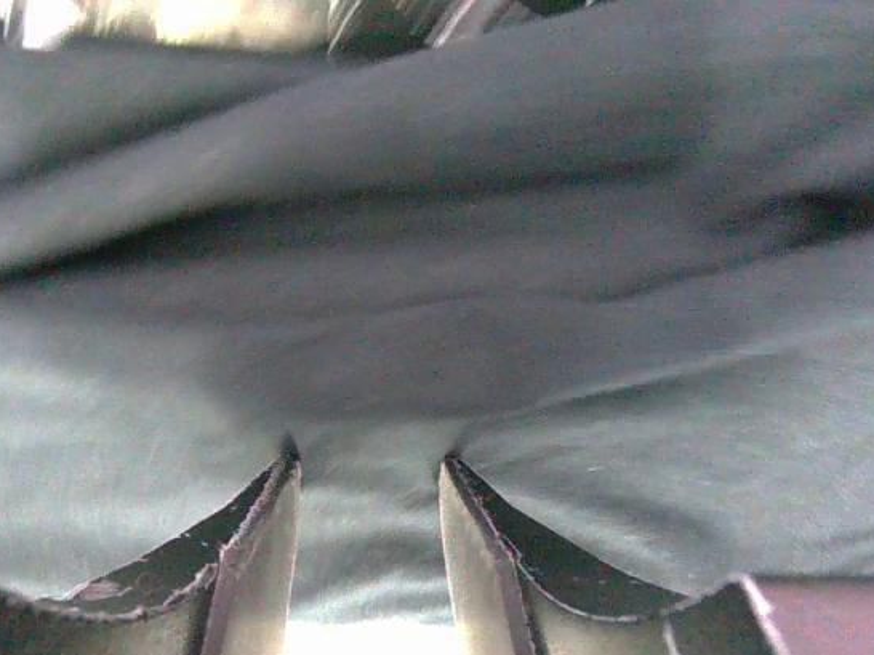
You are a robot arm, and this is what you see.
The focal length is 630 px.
Relative to my fingertips, how far to the side is the black cloth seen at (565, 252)? 1.5 in right
Distance from the jaw tips to the black cloth along the approach axis? 0.5 in
